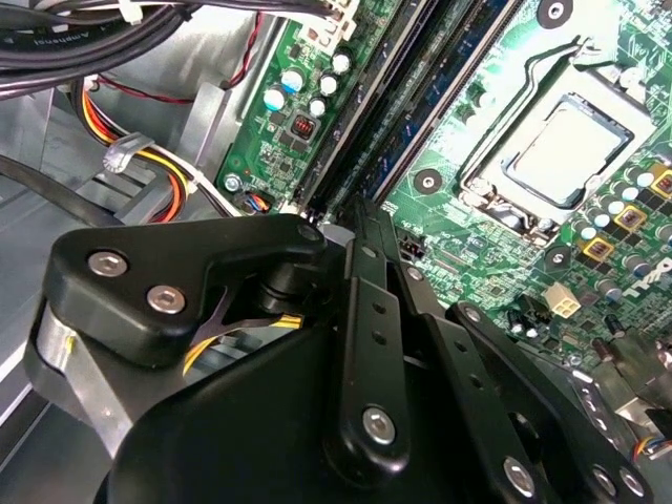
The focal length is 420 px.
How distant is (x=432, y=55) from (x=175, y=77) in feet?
0.349

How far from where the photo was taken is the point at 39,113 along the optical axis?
0.418 ft

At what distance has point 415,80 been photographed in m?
0.154

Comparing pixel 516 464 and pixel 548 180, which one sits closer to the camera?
pixel 516 464

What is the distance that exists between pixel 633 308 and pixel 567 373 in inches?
2.12

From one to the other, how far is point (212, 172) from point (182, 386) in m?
0.131

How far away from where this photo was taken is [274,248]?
0.105m

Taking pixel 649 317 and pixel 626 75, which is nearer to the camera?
pixel 626 75

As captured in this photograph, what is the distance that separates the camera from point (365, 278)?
0.108 m

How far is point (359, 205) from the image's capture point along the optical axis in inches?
6.29

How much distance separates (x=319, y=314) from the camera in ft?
0.369

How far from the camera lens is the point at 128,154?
5.80 inches

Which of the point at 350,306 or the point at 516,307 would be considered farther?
the point at 516,307

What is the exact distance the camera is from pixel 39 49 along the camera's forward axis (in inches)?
3.94

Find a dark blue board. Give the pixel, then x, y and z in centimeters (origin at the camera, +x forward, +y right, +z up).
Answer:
(438, 93), at (14.9, 3.7, 5.6)

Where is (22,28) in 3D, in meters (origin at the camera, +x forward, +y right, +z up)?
(0.100, -0.076, 0.053)

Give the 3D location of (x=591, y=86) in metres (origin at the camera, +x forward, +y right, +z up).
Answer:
(0.152, 0.095, 0.060)
